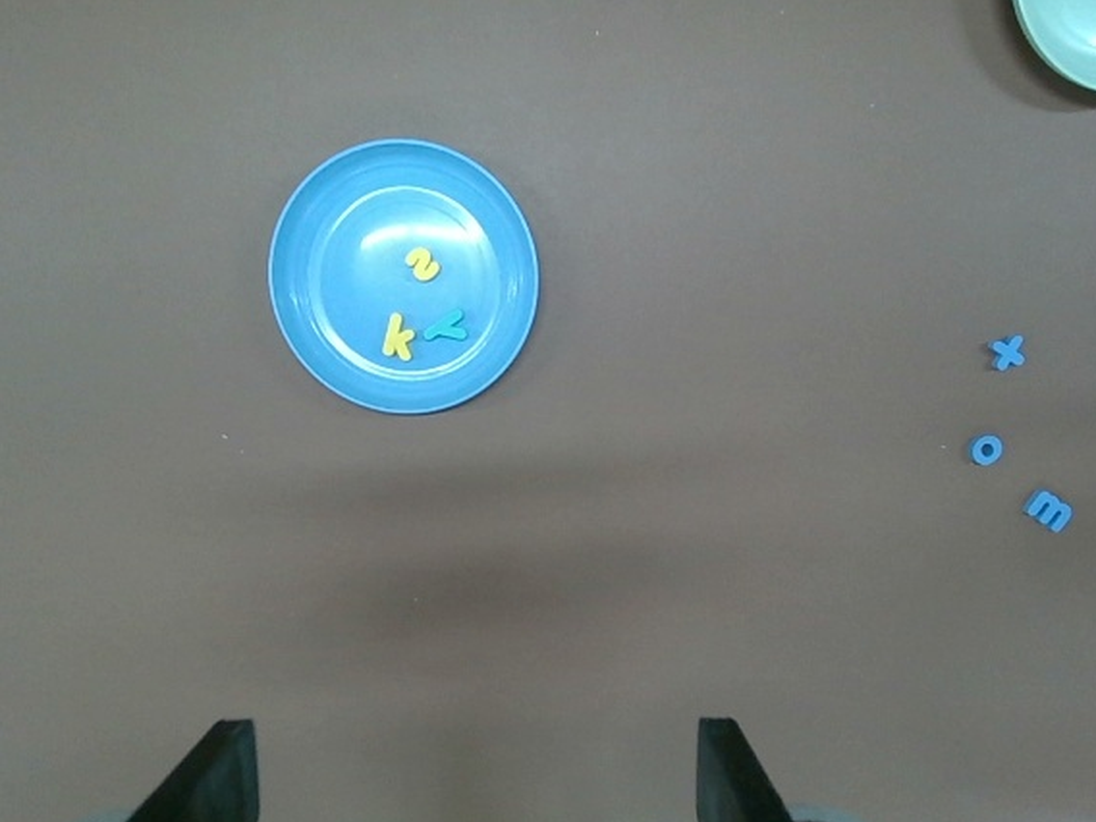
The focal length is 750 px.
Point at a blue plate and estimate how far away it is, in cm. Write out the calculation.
Location: (402, 261)
Edge pixels: (404, 141), (404, 411)
Apparent size = 411 − 141 = 270 px
Actual size ≈ 19.6 cm
Depth = focal length × actual size ÷ apparent size = 750 × 19.6 ÷ 270 = 54.4 cm
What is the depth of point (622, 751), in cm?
65.7
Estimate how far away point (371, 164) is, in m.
0.542
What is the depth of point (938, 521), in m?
0.631
